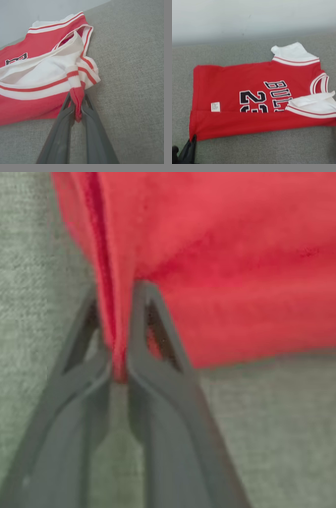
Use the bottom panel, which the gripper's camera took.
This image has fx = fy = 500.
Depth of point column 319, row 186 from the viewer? 152 mm
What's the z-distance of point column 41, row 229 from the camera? 131 mm
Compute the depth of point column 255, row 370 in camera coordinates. 132 mm
